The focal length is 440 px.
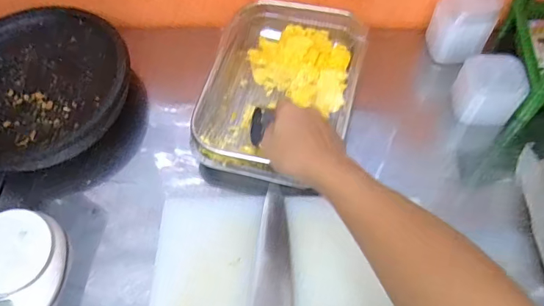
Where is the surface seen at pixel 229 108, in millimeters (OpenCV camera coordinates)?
(-66, -68, 675)

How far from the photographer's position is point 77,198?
2.042 feet

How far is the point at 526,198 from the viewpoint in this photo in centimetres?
57.1

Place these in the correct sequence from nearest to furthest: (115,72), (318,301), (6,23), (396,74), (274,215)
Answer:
(318,301)
(274,215)
(115,72)
(6,23)
(396,74)

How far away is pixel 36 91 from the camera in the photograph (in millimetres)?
656

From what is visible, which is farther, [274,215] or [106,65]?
[106,65]

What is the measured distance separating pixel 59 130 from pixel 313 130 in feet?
1.283

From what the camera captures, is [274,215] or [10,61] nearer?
[274,215]

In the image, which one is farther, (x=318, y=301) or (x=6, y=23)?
(x=6, y=23)

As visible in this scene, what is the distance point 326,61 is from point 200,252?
0.347m

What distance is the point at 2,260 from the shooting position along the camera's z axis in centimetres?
54.1

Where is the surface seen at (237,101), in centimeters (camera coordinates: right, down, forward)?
(-5.5, -8.0, 68.5)

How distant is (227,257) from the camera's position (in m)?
0.553

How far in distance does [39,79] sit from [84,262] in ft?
0.991

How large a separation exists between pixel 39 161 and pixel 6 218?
3.37 inches

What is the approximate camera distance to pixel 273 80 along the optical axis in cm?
70.1

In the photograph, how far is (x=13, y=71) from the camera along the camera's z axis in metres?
0.675

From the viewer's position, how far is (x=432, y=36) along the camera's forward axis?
70.5 centimetres

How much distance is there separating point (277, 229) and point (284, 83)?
24.6 cm

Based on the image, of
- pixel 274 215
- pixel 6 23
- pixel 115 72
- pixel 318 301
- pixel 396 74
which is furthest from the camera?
pixel 396 74

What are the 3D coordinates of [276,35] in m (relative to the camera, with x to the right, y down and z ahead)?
(0.006, -0.191, 0.727)

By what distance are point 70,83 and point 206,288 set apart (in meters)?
0.378

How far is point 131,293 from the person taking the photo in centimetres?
55.1
